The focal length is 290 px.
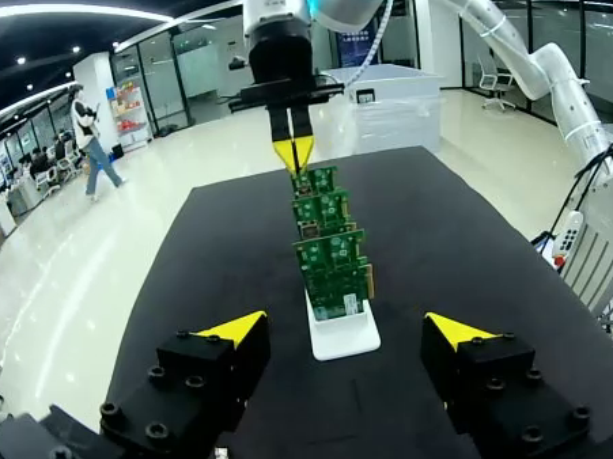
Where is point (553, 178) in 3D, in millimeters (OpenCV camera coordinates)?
(2157, -424, 1794)

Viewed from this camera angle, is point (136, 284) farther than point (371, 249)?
Yes

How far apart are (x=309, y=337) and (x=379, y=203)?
32.6 cm

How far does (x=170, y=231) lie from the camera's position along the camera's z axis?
62.8cm

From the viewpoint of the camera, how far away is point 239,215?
629 millimetres

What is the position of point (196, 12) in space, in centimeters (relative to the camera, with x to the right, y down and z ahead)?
(-234.3, -404.1, 405.2)

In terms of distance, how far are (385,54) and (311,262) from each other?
215.37 inches

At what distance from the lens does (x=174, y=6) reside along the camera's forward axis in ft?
11.691

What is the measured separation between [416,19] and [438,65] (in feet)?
3.377

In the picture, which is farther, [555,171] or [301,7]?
[555,171]

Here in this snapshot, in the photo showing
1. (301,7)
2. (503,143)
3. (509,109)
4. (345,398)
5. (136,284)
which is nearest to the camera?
(345,398)

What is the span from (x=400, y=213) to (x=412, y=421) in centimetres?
37.9

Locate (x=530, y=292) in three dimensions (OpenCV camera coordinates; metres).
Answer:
(0.306, 0.096, 0.301)

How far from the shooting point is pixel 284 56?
267 mm

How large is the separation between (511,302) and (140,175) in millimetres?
4459

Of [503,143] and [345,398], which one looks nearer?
[345,398]

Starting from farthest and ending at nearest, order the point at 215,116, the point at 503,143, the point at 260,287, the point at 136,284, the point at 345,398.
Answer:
the point at 215,116 → the point at 503,143 → the point at 136,284 → the point at 260,287 → the point at 345,398

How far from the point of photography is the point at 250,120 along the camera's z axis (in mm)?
4804

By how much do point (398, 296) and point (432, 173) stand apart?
395 millimetres

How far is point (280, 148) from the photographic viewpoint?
11.66 inches

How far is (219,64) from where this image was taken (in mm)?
4793

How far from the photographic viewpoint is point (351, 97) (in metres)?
2.227

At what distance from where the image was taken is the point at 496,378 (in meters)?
0.057
